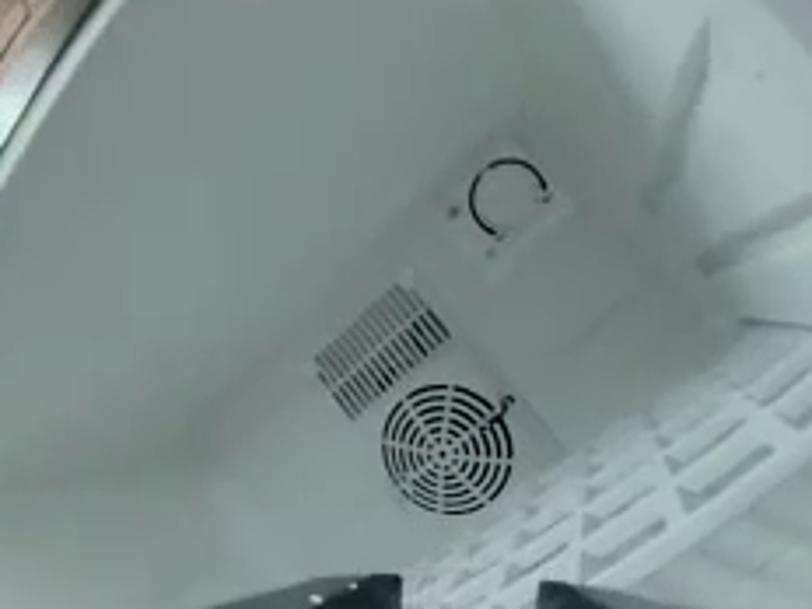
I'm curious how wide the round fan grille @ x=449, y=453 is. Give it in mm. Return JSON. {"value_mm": 79}
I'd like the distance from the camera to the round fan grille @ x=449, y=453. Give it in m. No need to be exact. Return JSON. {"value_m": 0.31}
